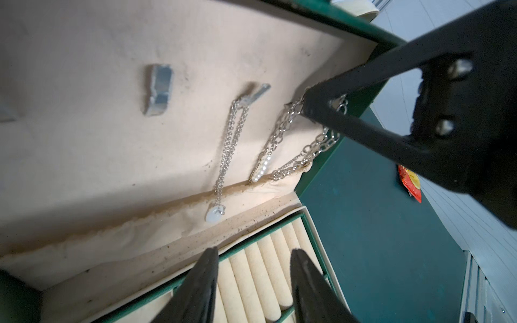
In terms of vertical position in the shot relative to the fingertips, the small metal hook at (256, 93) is further up.
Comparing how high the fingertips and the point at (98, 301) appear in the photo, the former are higher.
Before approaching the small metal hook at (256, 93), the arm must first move 0.0 inches to the right and 2.8 inches up.
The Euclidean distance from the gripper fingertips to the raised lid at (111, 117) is 3.5 inches.
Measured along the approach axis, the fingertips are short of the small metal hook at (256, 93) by 1.5 inches.
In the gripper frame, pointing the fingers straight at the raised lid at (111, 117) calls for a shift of 2.2 inches to the left and 2.7 inches up.
